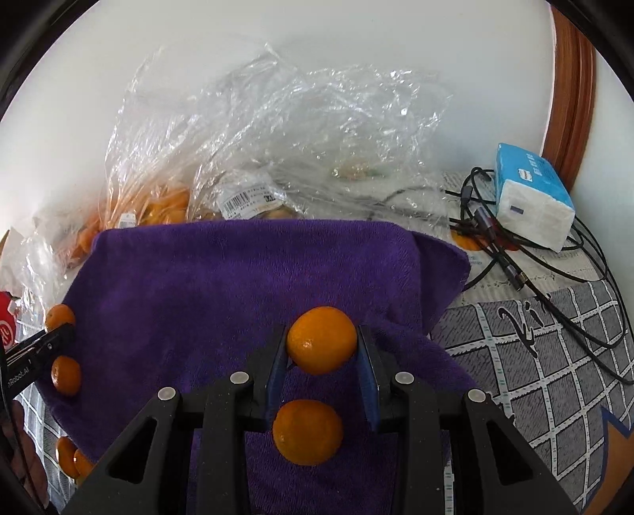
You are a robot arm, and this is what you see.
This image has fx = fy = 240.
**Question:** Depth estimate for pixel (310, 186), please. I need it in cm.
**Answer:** ~20.4 cm.

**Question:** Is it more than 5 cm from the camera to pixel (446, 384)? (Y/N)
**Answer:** Y.

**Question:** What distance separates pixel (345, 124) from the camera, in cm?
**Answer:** ~19.6 cm.

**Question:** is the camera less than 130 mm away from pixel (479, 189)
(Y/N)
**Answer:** N.

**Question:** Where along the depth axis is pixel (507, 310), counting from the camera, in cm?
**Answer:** ~14.0 cm.

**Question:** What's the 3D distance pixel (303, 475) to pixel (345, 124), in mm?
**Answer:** ~264 mm.

